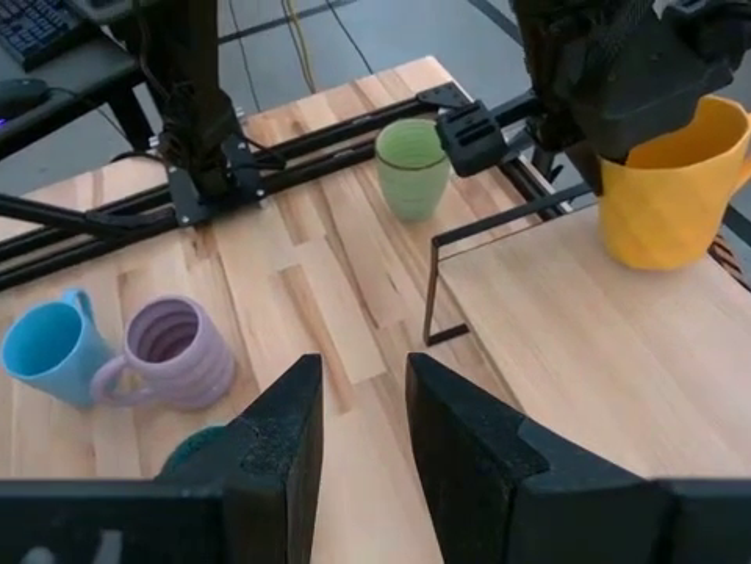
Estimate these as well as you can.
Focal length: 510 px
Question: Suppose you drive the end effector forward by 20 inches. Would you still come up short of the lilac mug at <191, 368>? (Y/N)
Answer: N

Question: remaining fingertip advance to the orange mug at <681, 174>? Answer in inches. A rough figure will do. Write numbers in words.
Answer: Nine inches

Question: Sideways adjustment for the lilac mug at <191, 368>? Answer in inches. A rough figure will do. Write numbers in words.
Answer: Five inches left

